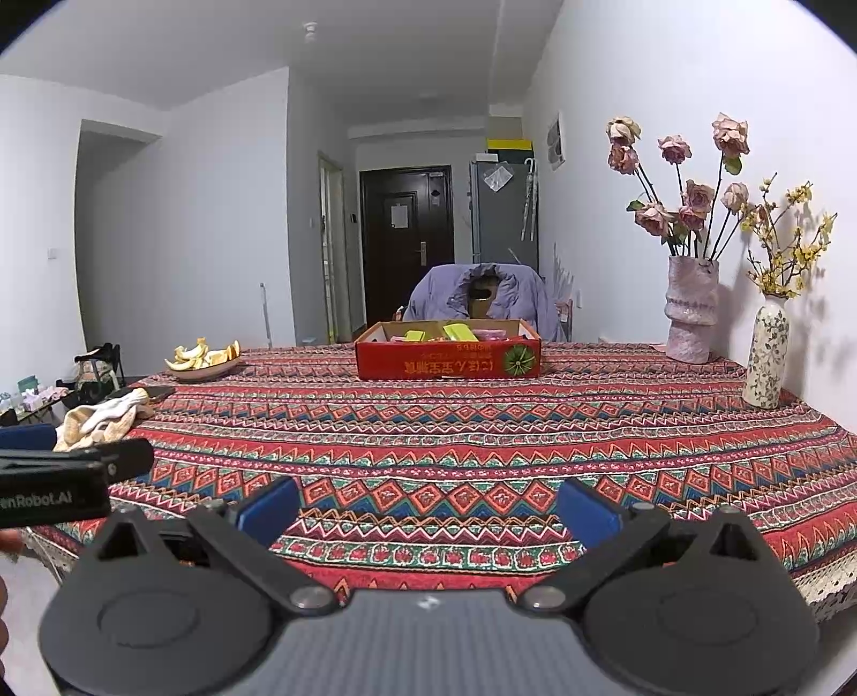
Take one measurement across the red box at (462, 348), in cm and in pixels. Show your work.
True size ≈ 32.6 cm
Edge pixels: (355, 350), (540, 348)
Apparent size = √((540 − 355)² + (350 − 348)²) = 185 px
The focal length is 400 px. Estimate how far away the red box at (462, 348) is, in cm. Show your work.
Depth = focal length × true size / apparent size = 400 × 32.6 / 185 = 70.5 cm
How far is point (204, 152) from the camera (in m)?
2.578
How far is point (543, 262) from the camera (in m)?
2.984
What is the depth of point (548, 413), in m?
0.546
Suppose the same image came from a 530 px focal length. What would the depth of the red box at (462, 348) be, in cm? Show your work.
Depth = focal length × true size / apparent size = 530 × 32.6 / 185 = 93.4 cm
